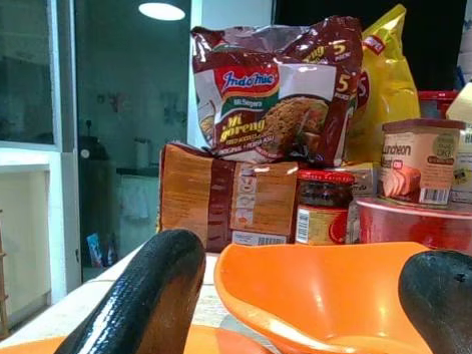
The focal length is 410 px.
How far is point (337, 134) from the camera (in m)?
0.462
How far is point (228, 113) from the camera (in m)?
0.467
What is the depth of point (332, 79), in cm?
44.4
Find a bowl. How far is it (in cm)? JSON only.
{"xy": [387, 221], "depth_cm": 35.3}
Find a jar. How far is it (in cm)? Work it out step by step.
Pixel: (324, 190)
Edges: (297, 206), (348, 208)
Size in the image = √((348 - 297)² + (208 - 206)²) = 51 px
True size ≈ 5.4 cm
Distance = focal length · true size / size in the image = 410 · 5.4 / 51 = 43.4 cm
